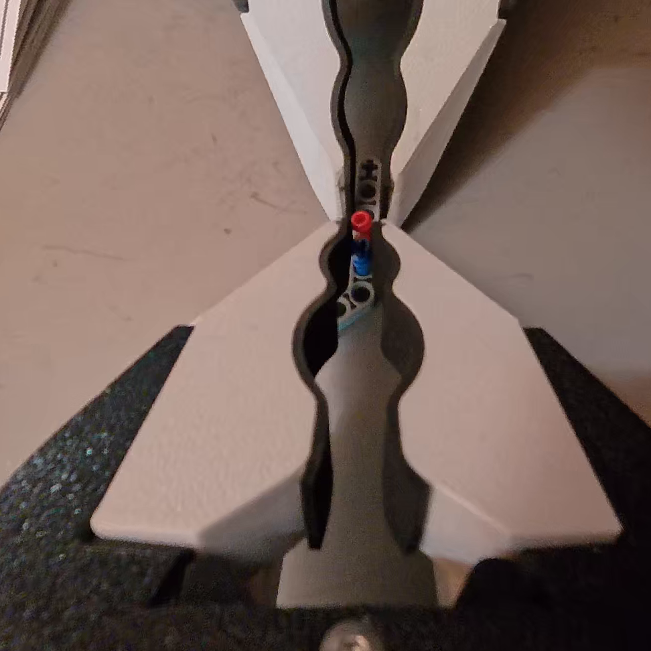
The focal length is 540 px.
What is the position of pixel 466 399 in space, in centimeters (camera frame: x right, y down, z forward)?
(2.2, 1.1, 8.2)

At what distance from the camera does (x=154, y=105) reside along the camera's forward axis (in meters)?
0.19

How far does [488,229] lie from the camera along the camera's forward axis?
0.16 meters

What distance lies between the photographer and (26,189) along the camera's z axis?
0.628 feet

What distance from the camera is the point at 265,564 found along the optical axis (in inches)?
2.97

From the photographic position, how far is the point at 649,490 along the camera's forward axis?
0.226ft

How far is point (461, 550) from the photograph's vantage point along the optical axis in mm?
70

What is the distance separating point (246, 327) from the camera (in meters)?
0.10

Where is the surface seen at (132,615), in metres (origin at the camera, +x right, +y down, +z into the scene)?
(-0.020, 0.030, 0.060)

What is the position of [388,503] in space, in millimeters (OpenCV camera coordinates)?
(10, 26, 82)

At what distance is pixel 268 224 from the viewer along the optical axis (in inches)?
6.75

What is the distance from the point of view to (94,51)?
20.2 cm
